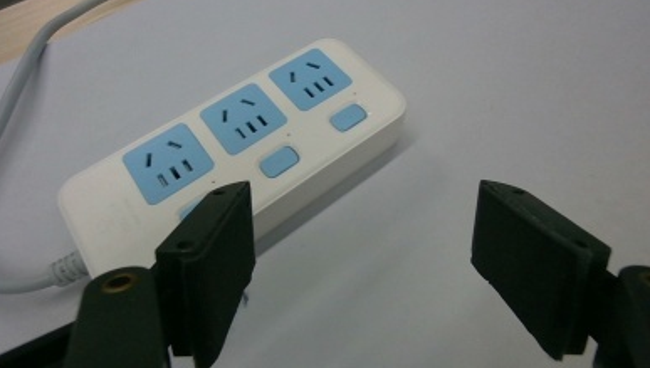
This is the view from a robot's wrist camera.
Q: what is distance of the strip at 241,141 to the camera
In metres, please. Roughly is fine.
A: Around 0.18 metres
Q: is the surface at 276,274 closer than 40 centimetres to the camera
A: Yes
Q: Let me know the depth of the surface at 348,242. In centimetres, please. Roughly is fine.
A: Around 19 centimetres
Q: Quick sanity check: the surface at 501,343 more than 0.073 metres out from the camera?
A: Yes
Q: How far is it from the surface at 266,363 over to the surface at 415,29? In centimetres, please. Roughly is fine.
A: Around 23 centimetres
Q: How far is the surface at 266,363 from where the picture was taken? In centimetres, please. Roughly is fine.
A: Around 16 centimetres
